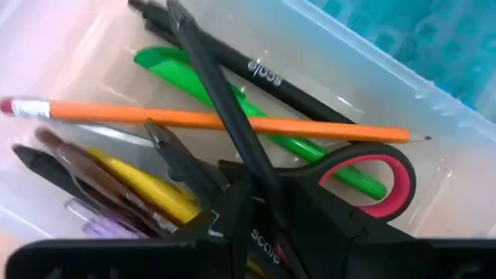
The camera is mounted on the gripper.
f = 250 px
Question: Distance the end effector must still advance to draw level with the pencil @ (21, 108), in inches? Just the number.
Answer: 0.5

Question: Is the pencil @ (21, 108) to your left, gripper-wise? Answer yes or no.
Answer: Yes.

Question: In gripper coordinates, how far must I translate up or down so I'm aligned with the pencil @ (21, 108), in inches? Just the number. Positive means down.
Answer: -1.2

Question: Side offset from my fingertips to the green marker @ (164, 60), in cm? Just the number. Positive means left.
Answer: 5.3

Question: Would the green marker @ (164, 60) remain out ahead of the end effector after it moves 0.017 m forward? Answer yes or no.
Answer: Yes.

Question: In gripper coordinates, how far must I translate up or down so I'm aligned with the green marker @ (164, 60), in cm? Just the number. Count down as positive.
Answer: -5.1

